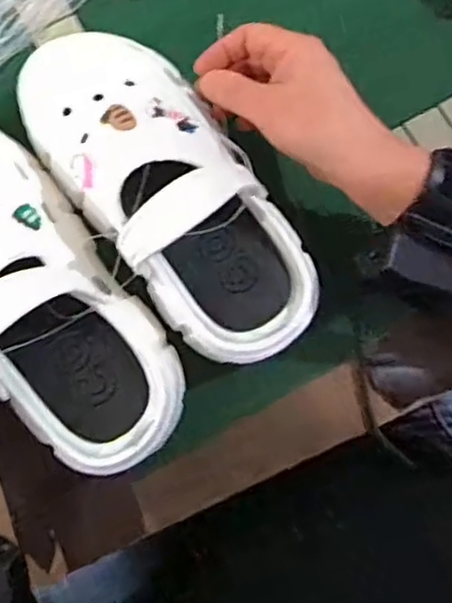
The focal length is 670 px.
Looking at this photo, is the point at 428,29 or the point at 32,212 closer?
the point at 32,212

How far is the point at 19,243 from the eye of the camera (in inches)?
14.57

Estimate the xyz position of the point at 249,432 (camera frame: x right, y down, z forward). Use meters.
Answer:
(0.015, 0.088, 0.493)

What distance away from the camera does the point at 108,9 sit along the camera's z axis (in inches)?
19.53

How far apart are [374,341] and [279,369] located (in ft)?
0.222

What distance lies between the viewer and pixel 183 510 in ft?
1.563

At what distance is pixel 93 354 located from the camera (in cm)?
41.6

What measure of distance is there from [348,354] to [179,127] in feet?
0.650

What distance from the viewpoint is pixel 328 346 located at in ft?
1.598

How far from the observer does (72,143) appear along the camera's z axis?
0.394m

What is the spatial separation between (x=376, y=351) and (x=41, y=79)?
29.3 cm

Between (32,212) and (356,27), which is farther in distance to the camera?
(356,27)

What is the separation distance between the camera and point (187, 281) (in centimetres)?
42.0

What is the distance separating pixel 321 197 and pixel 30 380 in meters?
0.233

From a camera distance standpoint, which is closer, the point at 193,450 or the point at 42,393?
the point at 42,393

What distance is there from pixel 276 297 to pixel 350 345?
86 mm

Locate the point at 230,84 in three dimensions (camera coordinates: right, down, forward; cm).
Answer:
(0.3, -13.4, 40.4)

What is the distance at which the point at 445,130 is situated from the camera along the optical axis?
0.506m

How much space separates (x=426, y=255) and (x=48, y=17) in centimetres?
33.0

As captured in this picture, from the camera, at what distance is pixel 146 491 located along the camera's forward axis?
0.472 metres

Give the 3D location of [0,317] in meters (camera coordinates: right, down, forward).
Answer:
(-0.119, 0.009, 0.351)
